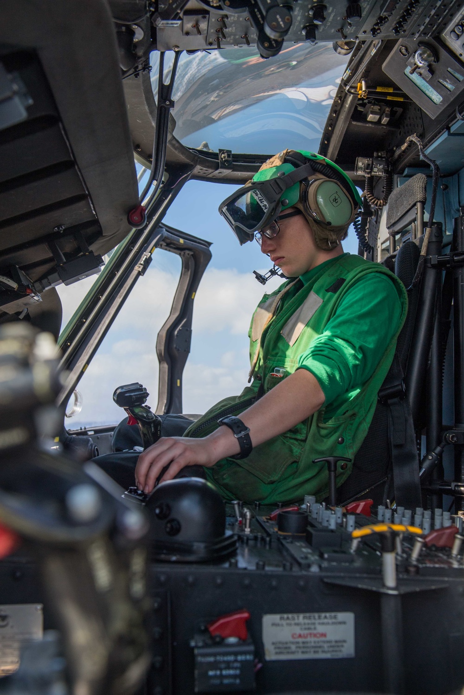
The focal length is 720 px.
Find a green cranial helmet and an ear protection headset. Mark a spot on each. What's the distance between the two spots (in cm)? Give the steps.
Green cranial helmet: at (297, 192), depth ≈ 147.9 cm
Ear protection headset: at (324, 194), depth ≈ 144.7 cm
Difference across the image ≈ 5.3 cm
Depth difference = 147.9 - 144.7 = 3.2 cm
Total distance = √(difference across the image² + depth difference²) = √(5.3² + 3.2²) = 6.2 cm
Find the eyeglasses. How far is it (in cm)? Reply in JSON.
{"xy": [274, 226], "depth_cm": 150.9}
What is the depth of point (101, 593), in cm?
61.2
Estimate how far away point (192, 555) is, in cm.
90.6
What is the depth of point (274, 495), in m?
1.328
